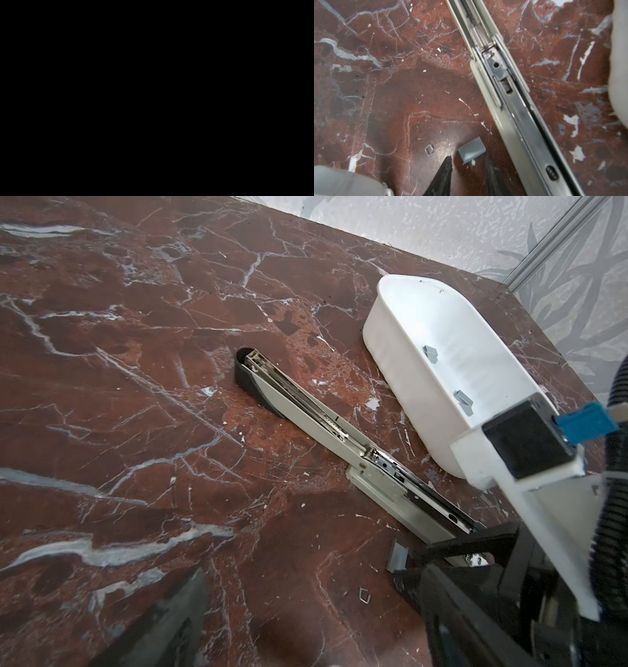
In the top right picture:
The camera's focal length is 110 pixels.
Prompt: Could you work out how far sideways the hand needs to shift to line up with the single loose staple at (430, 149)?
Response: Left 35 millimeters.

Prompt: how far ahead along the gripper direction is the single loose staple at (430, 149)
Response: 16 millimeters.

